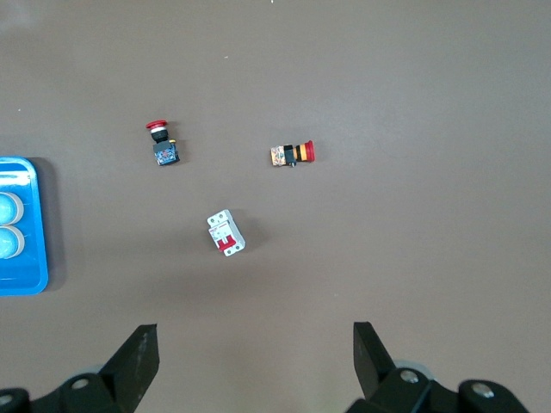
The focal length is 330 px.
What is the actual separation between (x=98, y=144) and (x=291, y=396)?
24.66 inches

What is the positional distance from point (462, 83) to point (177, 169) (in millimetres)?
548

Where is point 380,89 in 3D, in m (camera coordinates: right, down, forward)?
(0.189, -0.216, 0.606)

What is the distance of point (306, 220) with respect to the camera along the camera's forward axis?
0.64m

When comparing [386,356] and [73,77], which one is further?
[73,77]

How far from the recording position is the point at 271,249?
64.3cm

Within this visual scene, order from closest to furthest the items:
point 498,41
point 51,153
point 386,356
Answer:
point 386,356 → point 498,41 → point 51,153

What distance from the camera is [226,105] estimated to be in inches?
24.23

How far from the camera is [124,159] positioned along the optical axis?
0.63 metres

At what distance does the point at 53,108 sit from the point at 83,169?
0.408ft

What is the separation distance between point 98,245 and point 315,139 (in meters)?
0.47

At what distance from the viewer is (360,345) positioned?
135 millimetres

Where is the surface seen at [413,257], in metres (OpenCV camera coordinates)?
(0.262, 0.096, 0.637)

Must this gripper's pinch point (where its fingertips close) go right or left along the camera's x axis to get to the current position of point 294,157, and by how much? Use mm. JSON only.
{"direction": "right", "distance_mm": 41}

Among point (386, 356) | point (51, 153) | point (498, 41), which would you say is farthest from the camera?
point (51, 153)

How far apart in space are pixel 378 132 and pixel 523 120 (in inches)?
10.44

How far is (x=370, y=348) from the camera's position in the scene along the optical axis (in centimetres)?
12.4

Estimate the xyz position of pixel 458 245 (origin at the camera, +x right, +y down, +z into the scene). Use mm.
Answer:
(346, 72, 633)

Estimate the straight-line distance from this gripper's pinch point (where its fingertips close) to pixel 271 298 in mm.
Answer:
503

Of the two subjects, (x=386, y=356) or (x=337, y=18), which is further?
(x=337, y=18)

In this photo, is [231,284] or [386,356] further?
[231,284]

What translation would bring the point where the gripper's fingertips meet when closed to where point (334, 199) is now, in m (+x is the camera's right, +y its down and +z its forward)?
(0.118, -0.076, 0.466)

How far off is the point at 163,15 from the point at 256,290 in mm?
542

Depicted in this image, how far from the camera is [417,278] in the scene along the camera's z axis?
0.64 m

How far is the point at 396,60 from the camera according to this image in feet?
1.97

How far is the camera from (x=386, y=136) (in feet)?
2.02

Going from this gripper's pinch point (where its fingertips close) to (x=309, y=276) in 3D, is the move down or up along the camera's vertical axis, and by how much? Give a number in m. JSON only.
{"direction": "down", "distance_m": 0.074}
